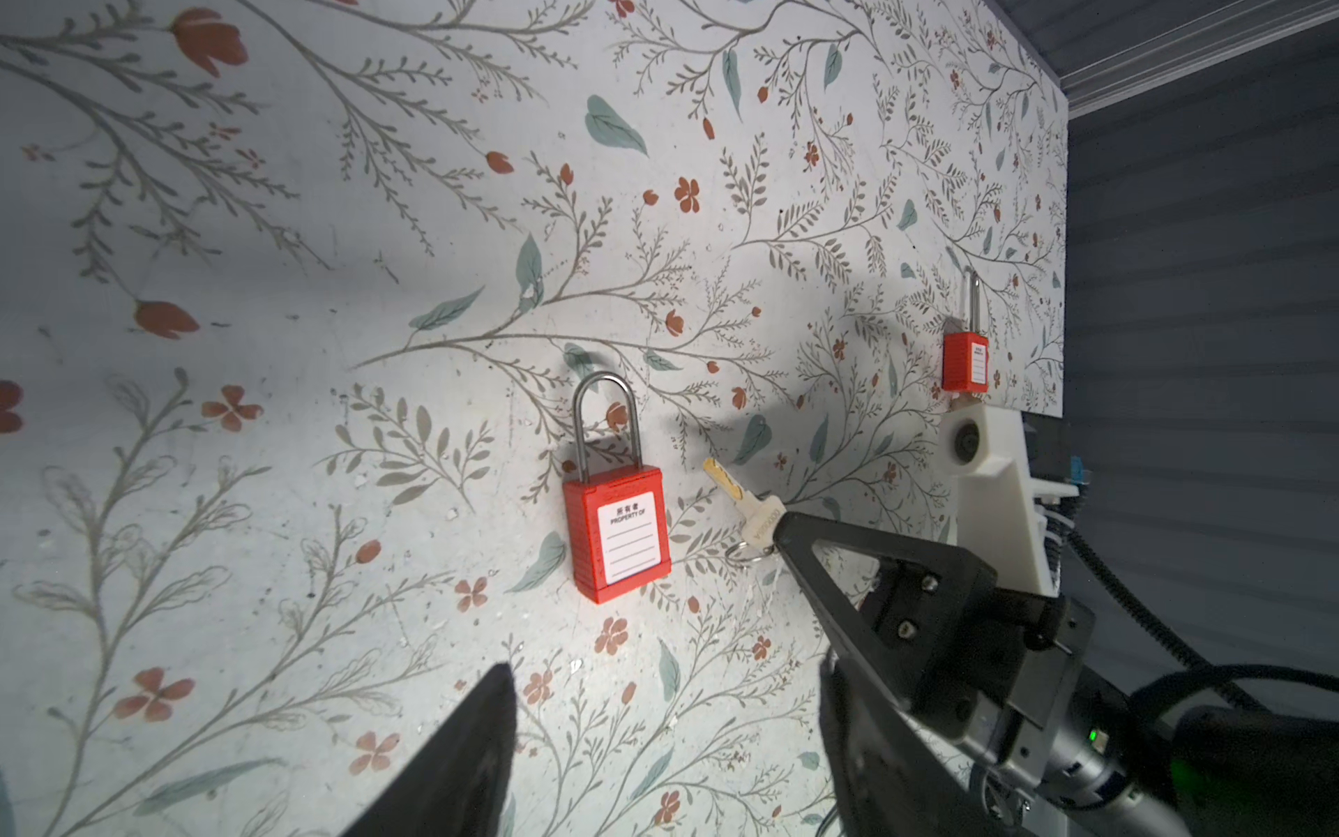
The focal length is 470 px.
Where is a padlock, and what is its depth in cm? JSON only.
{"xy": [616, 501], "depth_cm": 19.1}
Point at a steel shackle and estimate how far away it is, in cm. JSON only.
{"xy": [593, 379], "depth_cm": 19.4}
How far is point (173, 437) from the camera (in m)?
0.13
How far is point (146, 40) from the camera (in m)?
0.12
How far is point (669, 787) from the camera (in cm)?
23.6
